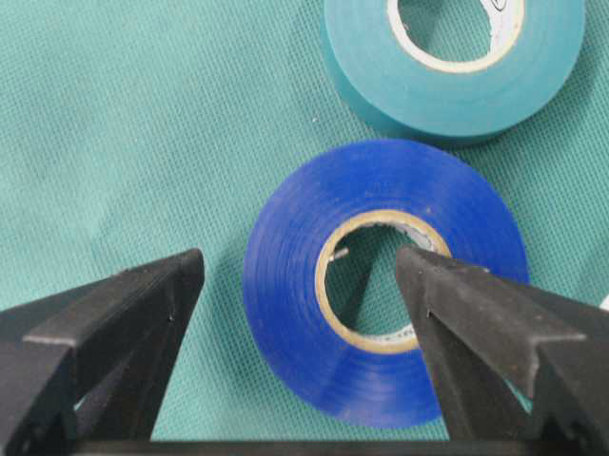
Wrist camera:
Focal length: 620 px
Query: Which sits in front relative to the camera, the point at (353,282) or the point at (442,284)?
Result: The point at (442,284)
Query: Along the viewing direction, how far away is the point at (387,172)? Don't use digits.
Result: Sixteen centimetres
Query: Is the point at (77,352) more remote from the camera than the point at (385,381)?
Result: No
Query: Can you tell me whether the point at (74,102) or the point at (68,440) is closer to the camera?
Result: The point at (68,440)
Query: Measure how far the point at (442,284) and the point at (68,440) are from each other. Don't use digits.
Result: Seven centimetres
